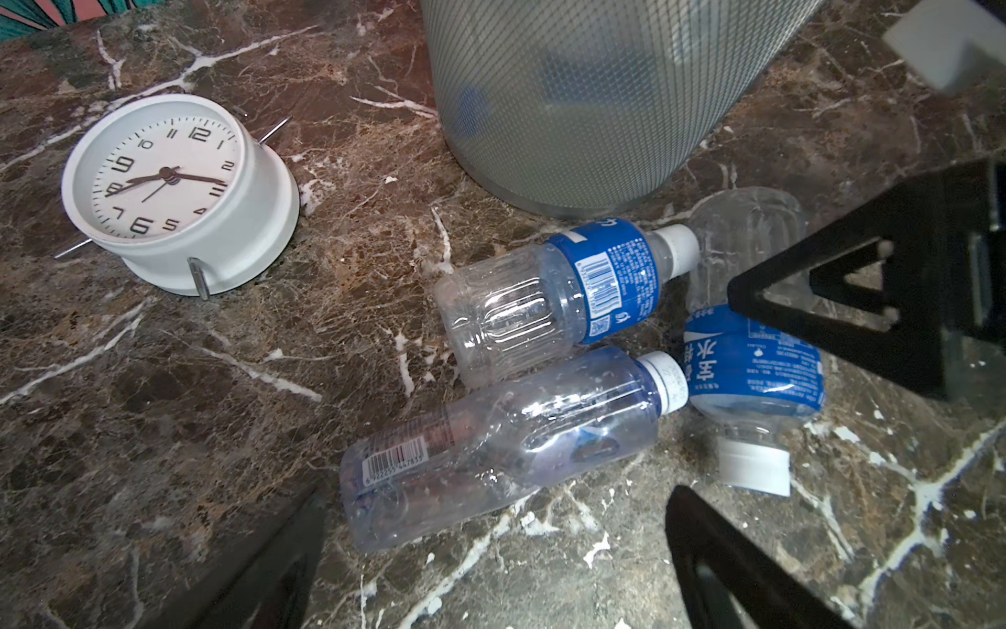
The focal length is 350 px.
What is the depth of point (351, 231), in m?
0.258
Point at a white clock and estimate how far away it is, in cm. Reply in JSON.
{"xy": [179, 195], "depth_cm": 21.2}
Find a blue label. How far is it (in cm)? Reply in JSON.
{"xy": [605, 250], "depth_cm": 19.1}
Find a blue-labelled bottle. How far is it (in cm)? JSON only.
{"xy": [553, 295], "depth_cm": 18.5}
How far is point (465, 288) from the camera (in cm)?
18.5
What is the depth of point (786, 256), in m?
0.152
